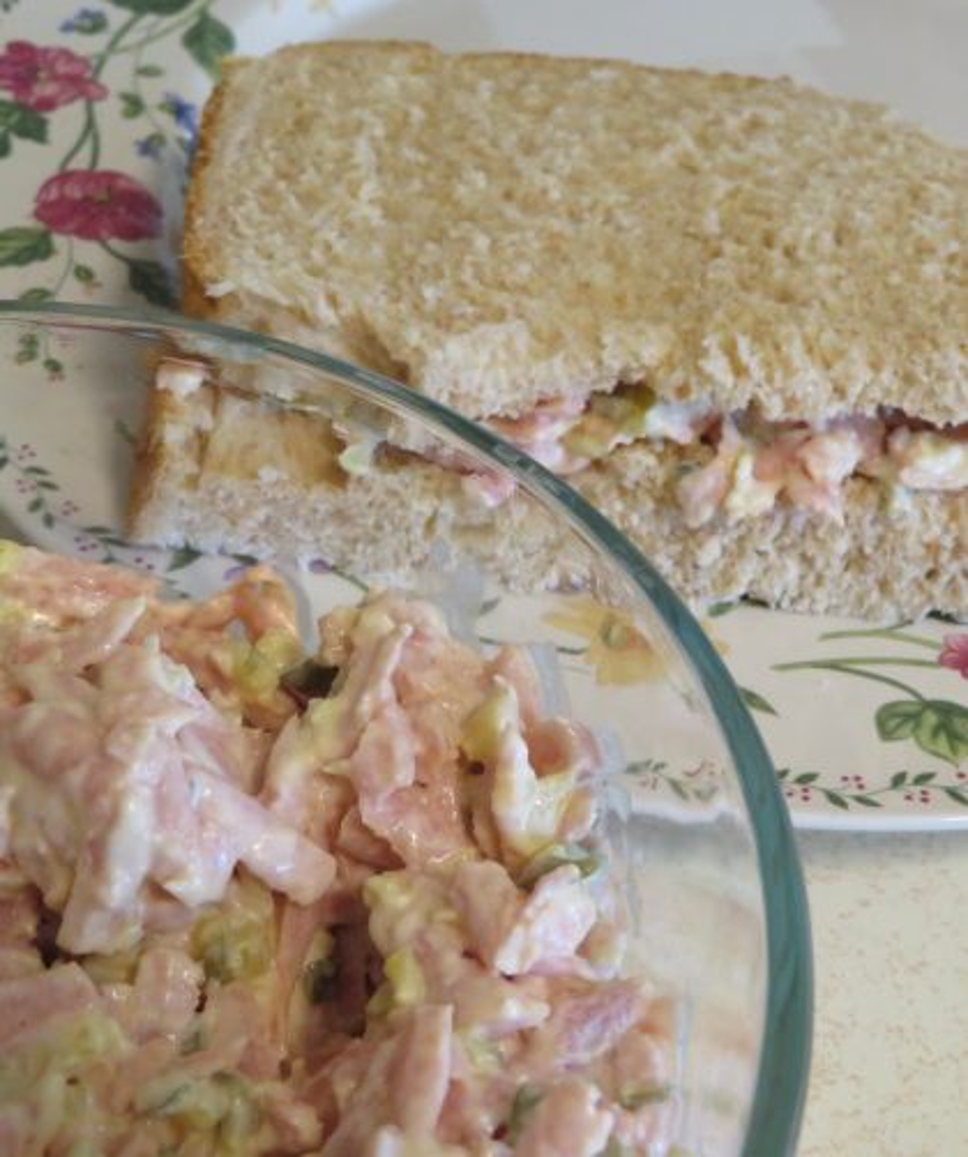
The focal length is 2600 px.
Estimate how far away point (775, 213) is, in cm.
38.0
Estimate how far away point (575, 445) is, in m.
0.361
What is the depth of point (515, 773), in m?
0.265
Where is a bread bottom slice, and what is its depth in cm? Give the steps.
Pixel: (323, 505)
Edges: (139, 455), (586, 565)
Size in pixels = √((586 − 139)² + (565 − 455)²) = 460 px
Physical size ≈ 6.2 cm
Distance from the camera = focal length × physical size ÷ size in pixels = 2600 × 6.2 ÷ 460 = 35.0 cm
